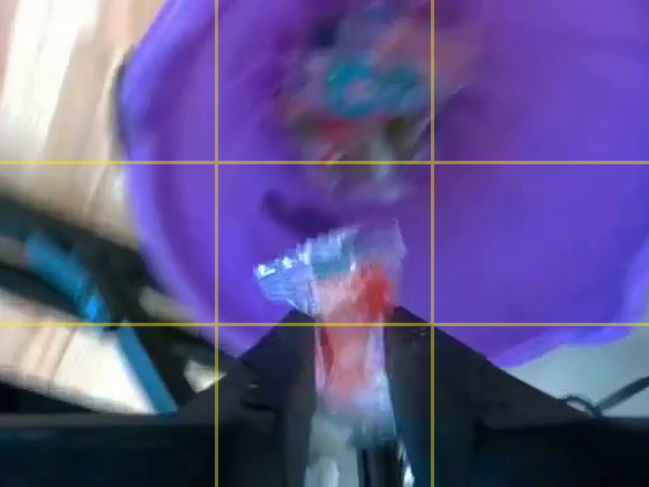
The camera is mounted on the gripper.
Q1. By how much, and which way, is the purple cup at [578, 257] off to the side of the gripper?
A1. right by 87 millimetres

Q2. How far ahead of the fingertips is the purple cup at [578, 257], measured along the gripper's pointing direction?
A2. approx. 52 millimetres

